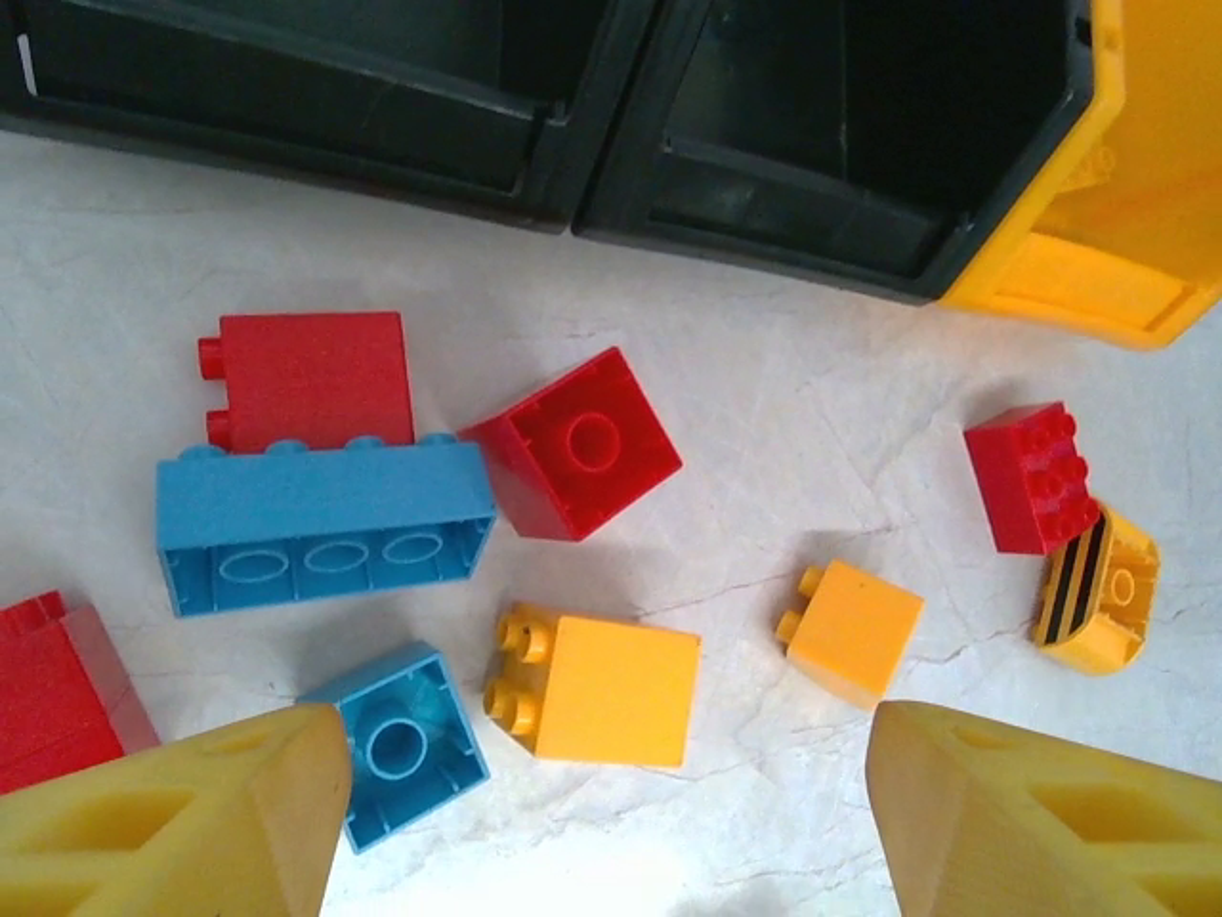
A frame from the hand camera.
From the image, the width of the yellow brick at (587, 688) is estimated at 3.1 cm.
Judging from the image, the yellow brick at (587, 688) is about 4.8 cm long.
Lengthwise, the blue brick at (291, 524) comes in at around 6.3 cm.
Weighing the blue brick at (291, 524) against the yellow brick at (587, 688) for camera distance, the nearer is the blue brick.
